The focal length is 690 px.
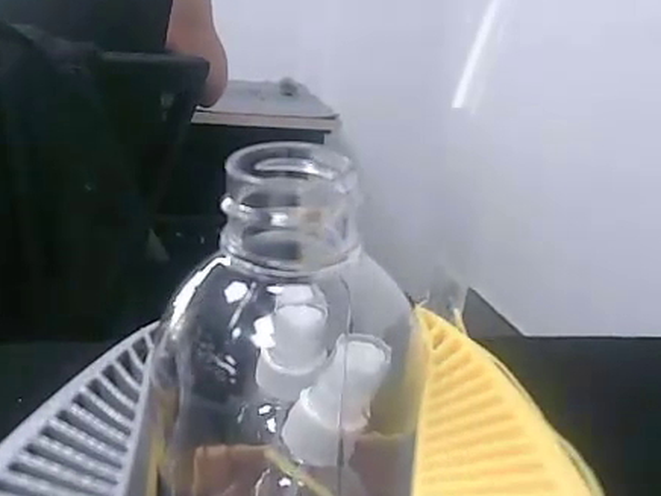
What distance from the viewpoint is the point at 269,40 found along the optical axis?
2026mm

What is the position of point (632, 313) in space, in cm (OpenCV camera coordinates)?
(46.5, 9.9, 111.1)

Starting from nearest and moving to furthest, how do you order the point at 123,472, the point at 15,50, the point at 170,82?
the point at 123,472 → the point at 15,50 → the point at 170,82

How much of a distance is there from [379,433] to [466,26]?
1.623 m

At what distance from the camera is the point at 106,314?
655 millimetres

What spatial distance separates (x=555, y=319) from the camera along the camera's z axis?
1.293 m

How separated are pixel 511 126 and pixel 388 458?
140.2cm

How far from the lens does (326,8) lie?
2044 mm

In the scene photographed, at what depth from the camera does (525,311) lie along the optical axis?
4.528 ft

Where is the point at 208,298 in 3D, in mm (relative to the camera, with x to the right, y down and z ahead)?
(-20, 8, 111)

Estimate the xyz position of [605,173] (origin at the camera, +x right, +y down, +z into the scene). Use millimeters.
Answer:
(452, -124, 1170)

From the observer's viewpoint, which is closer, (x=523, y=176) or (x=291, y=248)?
(x=291, y=248)

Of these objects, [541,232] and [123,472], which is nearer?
[123,472]

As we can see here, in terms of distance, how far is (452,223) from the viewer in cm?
163.9

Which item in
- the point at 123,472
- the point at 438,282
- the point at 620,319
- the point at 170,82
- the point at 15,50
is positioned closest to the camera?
the point at 123,472

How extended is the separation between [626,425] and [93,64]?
0.493 metres

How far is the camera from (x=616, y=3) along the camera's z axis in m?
1.155

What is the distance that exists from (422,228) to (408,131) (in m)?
0.266

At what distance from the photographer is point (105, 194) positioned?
612 millimetres

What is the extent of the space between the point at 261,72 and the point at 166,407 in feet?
6.664

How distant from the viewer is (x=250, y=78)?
206.1 centimetres

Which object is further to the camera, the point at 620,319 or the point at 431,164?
the point at 431,164
